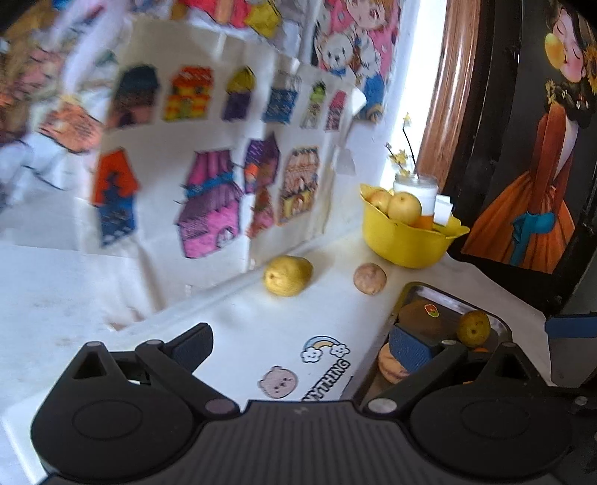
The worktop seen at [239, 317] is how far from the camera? 320 mm
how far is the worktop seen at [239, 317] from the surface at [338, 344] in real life 122 mm
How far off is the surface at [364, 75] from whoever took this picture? 366 mm
